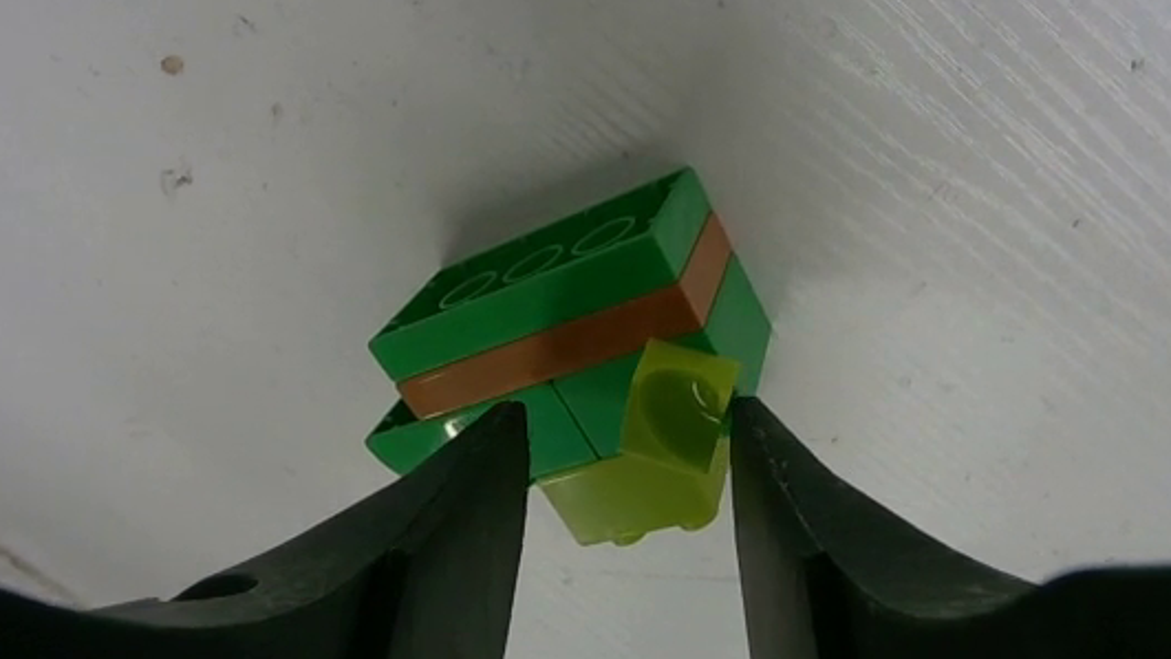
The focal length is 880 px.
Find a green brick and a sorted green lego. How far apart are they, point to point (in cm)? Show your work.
Green brick: pixel (622, 247), depth ~ 14.2 cm
Sorted green lego: pixel (402, 441), depth ~ 17.5 cm
Difference across the image ~ 5.9 cm
Depth difference = 17.5 - 14.2 = 3.3 cm
Straight-line distance = sqrt(difference across the image**2 + depth difference**2) = sqrt(5.9**2 + 3.3**2) = 6.8 cm
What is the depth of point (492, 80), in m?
0.17
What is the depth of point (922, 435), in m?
0.18
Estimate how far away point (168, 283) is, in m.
0.21
